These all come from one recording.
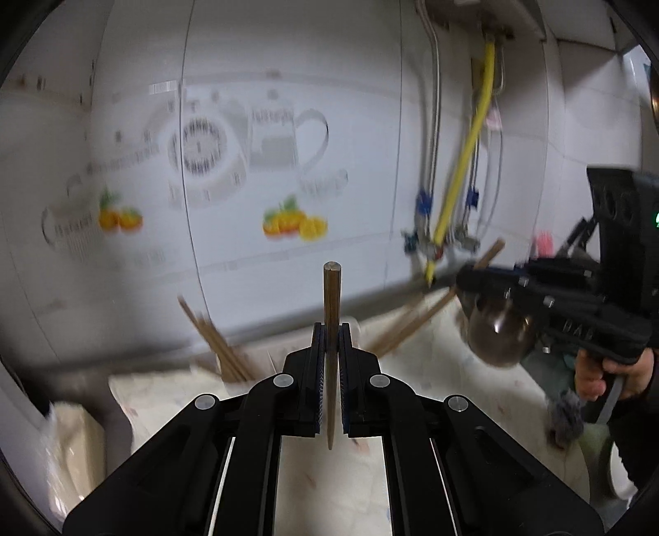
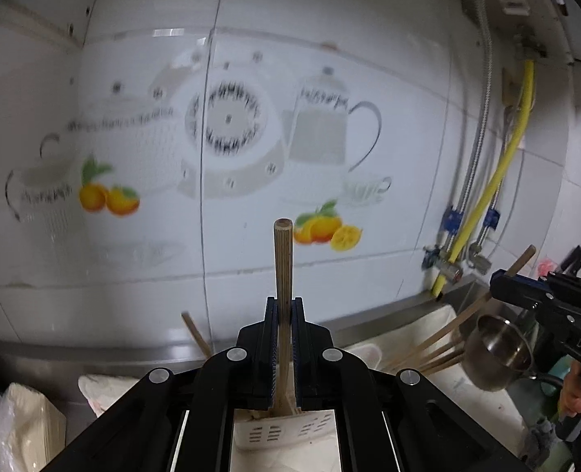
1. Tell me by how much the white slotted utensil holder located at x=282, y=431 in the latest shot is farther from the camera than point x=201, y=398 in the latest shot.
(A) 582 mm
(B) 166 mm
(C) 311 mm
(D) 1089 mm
(B) 166 mm
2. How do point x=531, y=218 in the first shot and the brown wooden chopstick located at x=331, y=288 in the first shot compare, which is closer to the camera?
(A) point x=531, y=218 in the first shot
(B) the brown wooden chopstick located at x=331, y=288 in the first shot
(B) the brown wooden chopstick located at x=331, y=288 in the first shot
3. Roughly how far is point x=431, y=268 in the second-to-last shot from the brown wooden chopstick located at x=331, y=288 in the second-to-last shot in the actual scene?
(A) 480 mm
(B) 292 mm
(A) 480 mm
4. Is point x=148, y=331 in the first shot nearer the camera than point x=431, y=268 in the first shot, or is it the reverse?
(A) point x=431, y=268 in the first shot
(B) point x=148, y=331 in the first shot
(B) point x=148, y=331 in the first shot
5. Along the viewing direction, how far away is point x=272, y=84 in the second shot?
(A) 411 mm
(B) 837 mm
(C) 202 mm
(C) 202 mm
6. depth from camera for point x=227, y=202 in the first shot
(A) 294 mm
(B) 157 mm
(A) 294 mm
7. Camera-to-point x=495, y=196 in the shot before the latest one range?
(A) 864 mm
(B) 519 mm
(B) 519 mm
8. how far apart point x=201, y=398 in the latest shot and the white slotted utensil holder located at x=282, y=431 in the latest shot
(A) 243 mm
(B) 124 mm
(A) 243 mm
